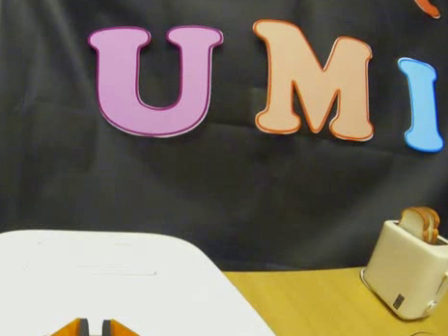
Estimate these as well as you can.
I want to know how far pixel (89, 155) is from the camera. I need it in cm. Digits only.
69.0
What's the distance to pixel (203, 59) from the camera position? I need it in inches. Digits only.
27.7
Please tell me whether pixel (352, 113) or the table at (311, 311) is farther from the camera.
pixel (352, 113)
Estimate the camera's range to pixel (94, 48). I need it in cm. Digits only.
66.3
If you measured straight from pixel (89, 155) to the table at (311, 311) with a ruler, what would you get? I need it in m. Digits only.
0.643
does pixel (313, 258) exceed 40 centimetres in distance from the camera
yep
